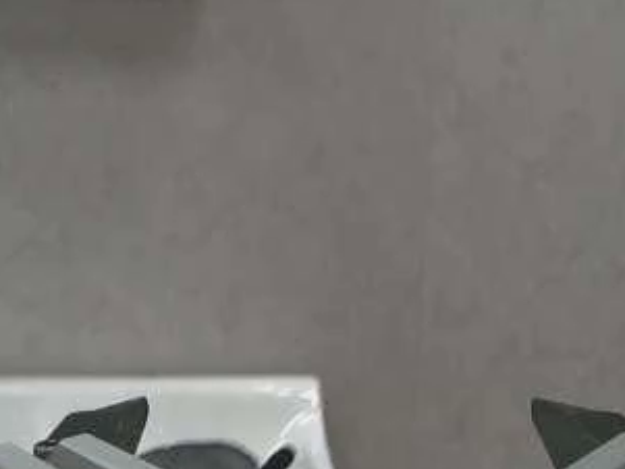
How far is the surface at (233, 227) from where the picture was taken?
~62.6 cm
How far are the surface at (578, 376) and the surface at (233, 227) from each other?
~31.4 cm
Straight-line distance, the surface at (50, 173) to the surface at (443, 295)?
~32.2 cm
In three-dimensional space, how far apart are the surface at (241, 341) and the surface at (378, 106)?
~21.5 cm
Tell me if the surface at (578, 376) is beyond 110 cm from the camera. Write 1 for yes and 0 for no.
0
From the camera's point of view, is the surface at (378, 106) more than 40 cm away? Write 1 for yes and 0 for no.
1
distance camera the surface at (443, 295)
~66.5 cm
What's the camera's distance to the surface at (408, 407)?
~68.7 cm
